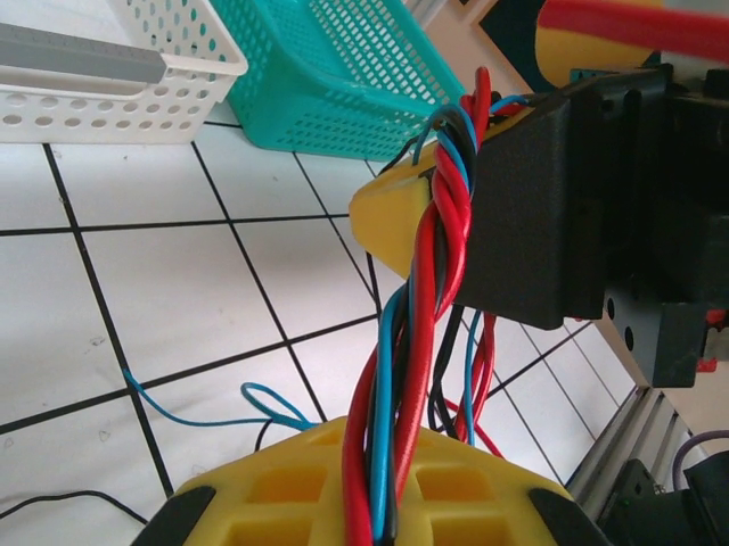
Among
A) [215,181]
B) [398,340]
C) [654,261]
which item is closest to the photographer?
[398,340]

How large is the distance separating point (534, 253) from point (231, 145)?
1.035ft

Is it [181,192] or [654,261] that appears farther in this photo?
[181,192]

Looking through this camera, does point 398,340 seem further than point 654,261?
No

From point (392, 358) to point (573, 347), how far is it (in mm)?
556

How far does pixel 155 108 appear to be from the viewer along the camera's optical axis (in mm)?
287

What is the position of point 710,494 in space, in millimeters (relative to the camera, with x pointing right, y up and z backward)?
(263, -166, -338)

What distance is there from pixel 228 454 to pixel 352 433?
204mm

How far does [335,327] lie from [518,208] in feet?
0.77

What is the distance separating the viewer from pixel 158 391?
0.23m

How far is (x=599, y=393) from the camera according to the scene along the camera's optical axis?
529 mm

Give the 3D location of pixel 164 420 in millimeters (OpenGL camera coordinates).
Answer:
(-100, -74, -227)

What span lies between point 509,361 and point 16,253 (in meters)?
0.40

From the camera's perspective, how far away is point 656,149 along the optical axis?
10.6cm

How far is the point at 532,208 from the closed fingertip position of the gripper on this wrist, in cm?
6.8

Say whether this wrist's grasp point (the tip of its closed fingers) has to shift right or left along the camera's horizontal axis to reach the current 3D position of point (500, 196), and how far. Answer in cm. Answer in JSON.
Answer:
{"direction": "right", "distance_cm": 3.3}

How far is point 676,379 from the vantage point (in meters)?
0.10

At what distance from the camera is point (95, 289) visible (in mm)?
242

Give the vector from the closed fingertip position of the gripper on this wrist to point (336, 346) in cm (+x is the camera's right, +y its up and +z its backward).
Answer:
(-2.0, -1.7, -22.9)

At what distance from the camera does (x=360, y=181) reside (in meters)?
0.46

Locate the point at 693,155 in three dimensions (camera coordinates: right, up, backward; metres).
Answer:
(0.073, 0.027, -0.099)

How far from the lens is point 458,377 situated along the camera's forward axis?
38.5cm

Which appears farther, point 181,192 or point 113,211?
point 181,192

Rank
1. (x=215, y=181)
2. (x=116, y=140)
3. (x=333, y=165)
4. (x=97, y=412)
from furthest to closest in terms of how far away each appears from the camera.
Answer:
1. (x=333, y=165)
2. (x=215, y=181)
3. (x=116, y=140)
4. (x=97, y=412)

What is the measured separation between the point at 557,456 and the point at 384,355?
1.369ft

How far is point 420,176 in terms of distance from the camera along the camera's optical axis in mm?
121

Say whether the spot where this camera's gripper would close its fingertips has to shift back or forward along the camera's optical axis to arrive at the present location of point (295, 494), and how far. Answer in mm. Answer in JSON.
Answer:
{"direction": "back", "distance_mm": 22}
